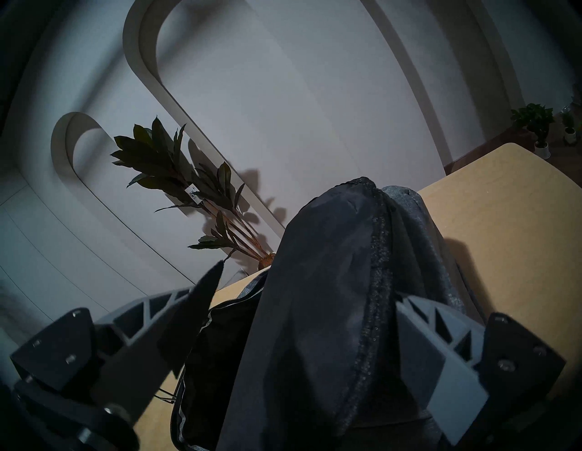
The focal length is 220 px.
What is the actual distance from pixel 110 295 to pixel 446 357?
2722 millimetres

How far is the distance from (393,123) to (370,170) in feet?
1.070

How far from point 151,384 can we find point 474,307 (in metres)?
0.293

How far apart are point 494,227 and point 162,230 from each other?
231.9cm

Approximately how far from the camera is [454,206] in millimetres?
366

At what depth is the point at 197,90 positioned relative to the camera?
1.409 metres

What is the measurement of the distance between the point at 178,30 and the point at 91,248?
2103 mm

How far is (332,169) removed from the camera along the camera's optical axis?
166.6 centimetres

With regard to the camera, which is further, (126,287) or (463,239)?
(126,287)

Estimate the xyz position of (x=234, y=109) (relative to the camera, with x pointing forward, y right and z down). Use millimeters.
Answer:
(1474, -373, -802)

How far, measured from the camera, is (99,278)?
1944 millimetres

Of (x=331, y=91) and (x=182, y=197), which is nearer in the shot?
(x=331, y=91)

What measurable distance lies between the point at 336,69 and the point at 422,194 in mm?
1080

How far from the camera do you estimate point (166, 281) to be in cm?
218.8

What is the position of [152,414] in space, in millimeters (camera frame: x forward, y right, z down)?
(439, -336, 470)

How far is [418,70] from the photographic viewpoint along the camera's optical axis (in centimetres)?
125.0

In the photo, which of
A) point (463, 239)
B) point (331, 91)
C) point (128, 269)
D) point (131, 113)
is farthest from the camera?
point (128, 269)

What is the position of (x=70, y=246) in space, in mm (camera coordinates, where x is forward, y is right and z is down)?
(1809, -2124, 205)

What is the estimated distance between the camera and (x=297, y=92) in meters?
1.394

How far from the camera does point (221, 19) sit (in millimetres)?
1162

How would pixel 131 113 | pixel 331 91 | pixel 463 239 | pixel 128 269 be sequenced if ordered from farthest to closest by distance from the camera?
pixel 128 269
pixel 131 113
pixel 331 91
pixel 463 239

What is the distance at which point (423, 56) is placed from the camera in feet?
3.938

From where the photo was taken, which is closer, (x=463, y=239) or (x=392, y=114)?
(x=463, y=239)
